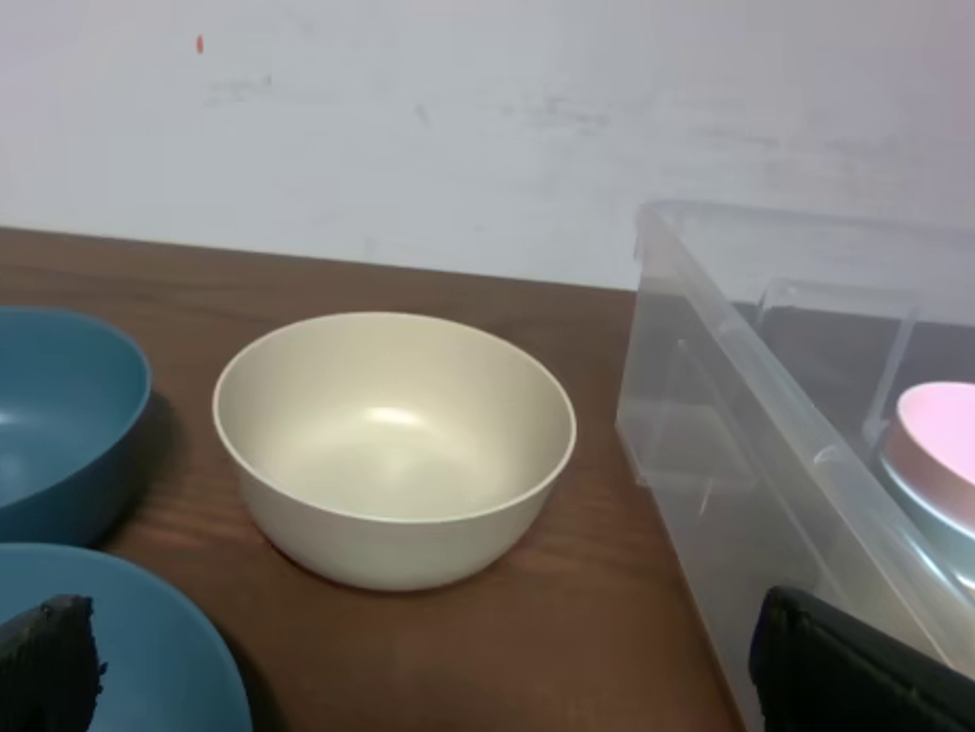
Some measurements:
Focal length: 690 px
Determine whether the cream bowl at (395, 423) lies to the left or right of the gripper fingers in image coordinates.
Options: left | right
left
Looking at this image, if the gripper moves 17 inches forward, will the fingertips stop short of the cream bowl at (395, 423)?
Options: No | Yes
No
